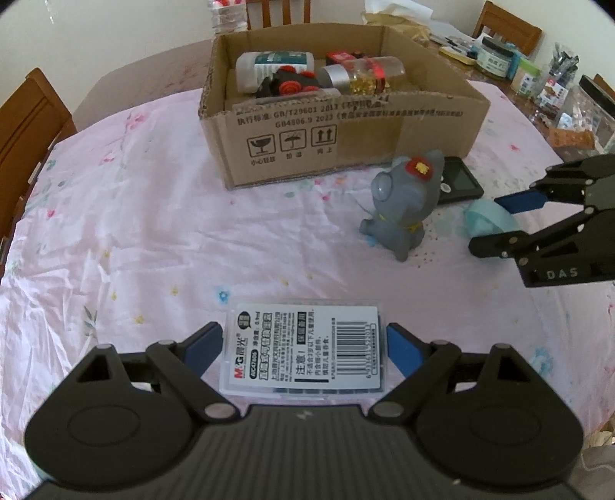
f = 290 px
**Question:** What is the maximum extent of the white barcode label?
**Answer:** roughly 7 centimetres

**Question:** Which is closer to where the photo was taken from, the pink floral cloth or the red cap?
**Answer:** the red cap

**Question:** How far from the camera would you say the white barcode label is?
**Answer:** roughly 13 centimetres

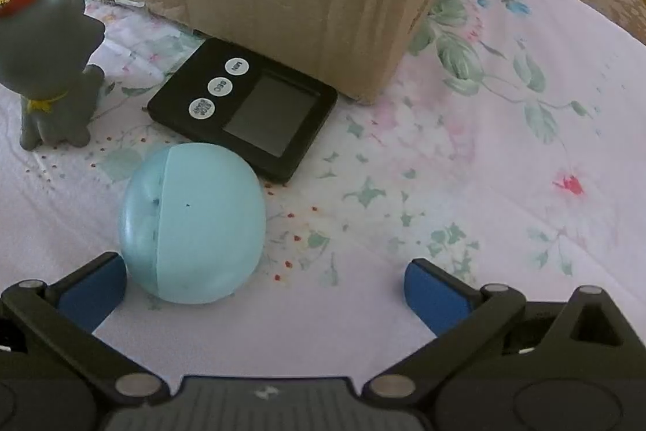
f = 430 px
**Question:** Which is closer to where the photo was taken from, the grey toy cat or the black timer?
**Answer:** the grey toy cat

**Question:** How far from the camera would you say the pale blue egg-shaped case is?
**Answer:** roughly 14 centimetres

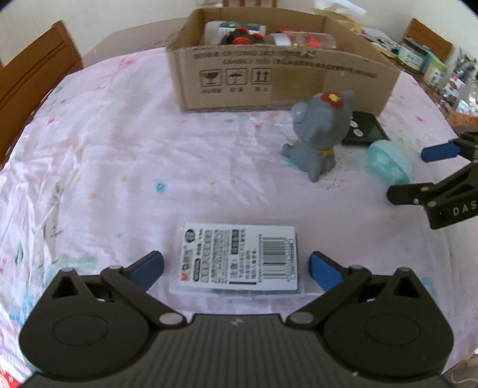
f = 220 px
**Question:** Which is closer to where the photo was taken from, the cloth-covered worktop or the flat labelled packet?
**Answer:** the flat labelled packet

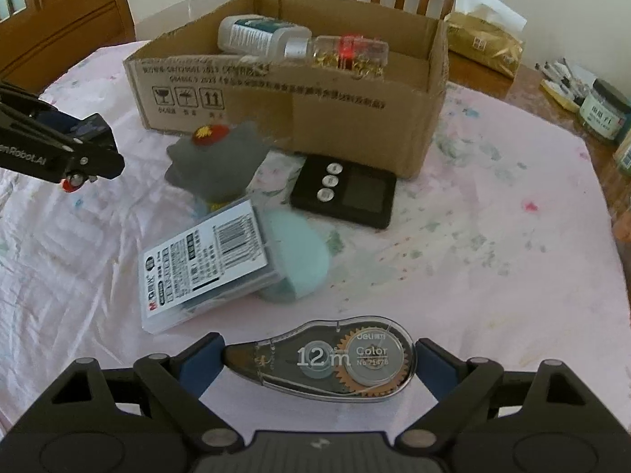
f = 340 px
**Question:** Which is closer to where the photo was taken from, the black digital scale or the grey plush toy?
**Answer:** the grey plush toy

